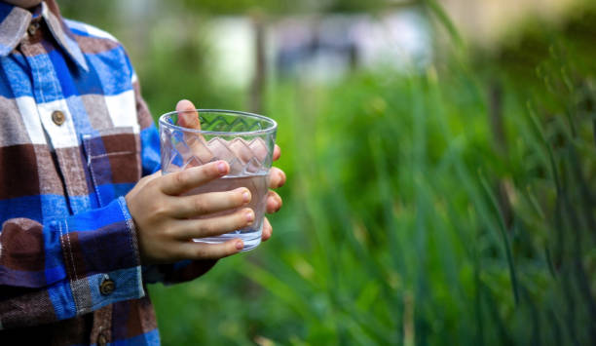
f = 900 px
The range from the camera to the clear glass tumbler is 62.9 cm.
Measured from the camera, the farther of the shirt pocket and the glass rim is the shirt pocket.
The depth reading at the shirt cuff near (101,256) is 65.3 cm.
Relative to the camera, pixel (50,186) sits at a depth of 69.8 cm.
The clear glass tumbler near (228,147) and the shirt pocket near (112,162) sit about 15.8 cm from each other.
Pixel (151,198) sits 62.2 cm from the camera.
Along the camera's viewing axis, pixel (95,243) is 65.0 cm out.
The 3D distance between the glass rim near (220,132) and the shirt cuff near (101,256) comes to 12.7 cm.
